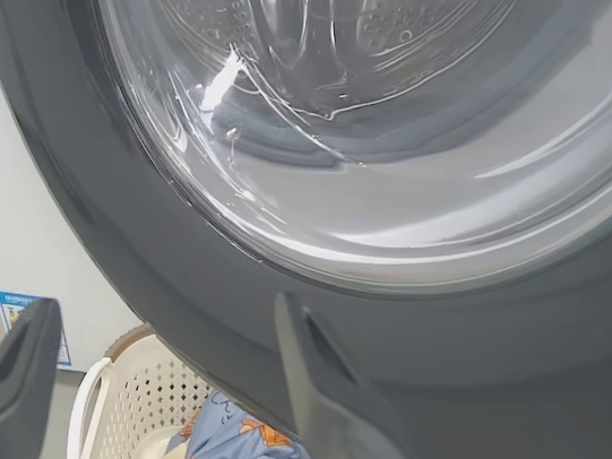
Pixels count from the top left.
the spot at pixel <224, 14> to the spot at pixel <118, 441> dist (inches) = 14.8
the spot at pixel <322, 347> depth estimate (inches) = 3.9
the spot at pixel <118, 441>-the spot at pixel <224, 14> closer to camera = spot at pixel <224, 14>
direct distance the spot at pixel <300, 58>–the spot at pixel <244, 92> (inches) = 1.9
